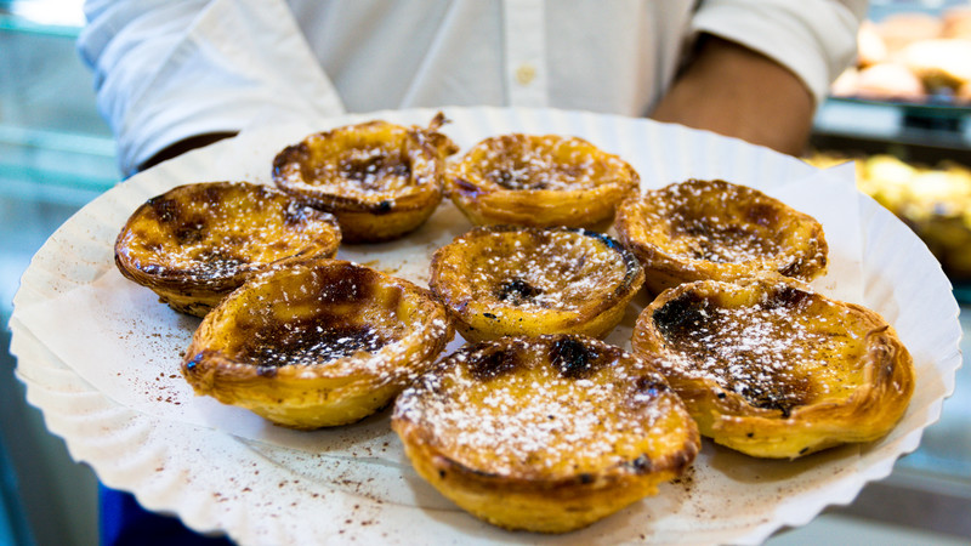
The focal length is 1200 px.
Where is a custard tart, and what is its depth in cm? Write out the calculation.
Location: (544, 430)
Endpoints: (391, 425), (697, 434)
Apparent span = sqrt((697 - 391)^2 + (434 - 425)^2) = 306 px
Actual span: about 8.0 cm
Depth = focal length * actual span / apparent span = 1200 * 8.0 / 306 = 31.4 cm
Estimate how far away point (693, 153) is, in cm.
45.6
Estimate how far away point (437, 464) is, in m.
0.302
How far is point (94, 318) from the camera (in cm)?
36.8
